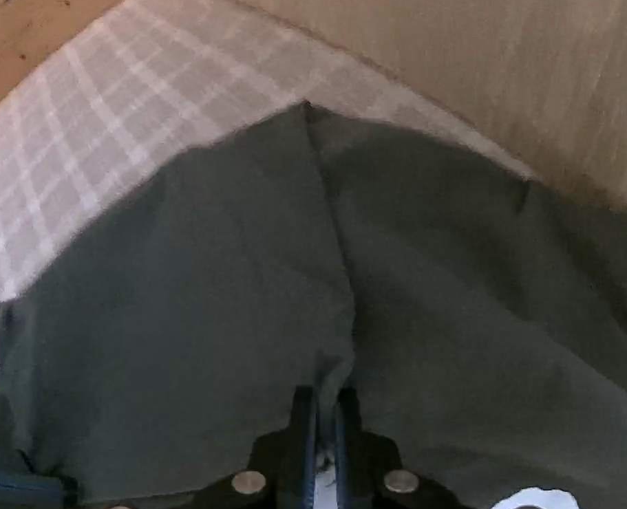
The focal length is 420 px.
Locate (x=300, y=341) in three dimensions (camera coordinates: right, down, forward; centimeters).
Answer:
(-0.5, 3.4, 16.2)

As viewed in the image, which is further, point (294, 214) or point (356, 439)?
point (294, 214)

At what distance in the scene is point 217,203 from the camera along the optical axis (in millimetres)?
198

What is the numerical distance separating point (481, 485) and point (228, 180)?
17.4cm

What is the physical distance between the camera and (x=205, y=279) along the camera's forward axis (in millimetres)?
184

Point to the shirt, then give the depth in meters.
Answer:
[199, 311], 0.180 meters

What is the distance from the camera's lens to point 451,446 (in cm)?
13.4

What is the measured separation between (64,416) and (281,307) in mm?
132

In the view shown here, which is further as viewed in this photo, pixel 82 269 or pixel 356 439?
pixel 82 269

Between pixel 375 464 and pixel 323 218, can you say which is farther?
pixel 323 218

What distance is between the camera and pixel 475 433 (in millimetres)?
135

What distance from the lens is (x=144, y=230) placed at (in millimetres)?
204

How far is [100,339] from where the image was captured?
189 millimetres

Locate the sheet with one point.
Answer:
[104,106]

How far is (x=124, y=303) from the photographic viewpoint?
7.57 inches

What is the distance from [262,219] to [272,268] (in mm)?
25

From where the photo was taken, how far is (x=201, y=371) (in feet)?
0.56

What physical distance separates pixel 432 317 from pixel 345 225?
2.10 inches

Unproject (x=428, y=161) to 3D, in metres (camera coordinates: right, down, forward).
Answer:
(0.053, -0.044, 0.190)
